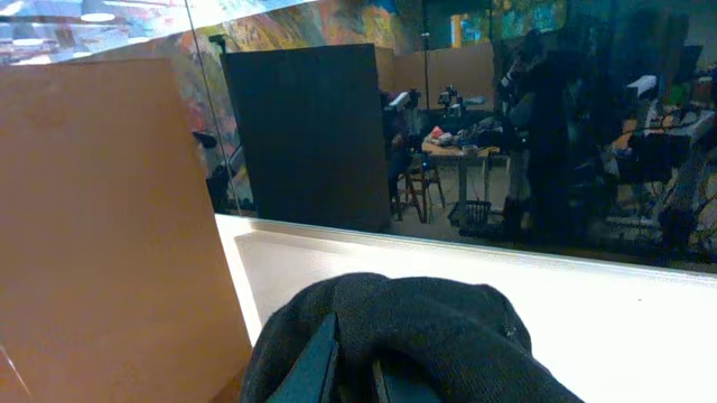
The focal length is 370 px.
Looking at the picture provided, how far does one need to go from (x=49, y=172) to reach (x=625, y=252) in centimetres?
90.4

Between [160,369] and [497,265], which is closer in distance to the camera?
[497,265]

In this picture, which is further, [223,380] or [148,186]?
[223,380]

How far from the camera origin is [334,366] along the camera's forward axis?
71 millimetres

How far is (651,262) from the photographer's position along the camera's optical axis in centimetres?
55.2

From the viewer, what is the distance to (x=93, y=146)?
1.964 feet

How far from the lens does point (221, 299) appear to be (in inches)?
33.33

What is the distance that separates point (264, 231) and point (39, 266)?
38.7 centimetres

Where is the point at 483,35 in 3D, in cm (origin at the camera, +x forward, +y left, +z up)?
(56.2, -19.2, 25.9)

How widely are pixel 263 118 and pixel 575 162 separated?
2.069 ft

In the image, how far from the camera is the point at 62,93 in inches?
22.03

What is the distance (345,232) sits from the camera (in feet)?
2.376

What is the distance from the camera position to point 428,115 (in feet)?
2.128

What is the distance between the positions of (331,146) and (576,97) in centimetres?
45.1

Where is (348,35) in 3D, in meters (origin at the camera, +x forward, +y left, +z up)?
(0.665, 0.020, 0.306)

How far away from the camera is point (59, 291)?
22.69 inches
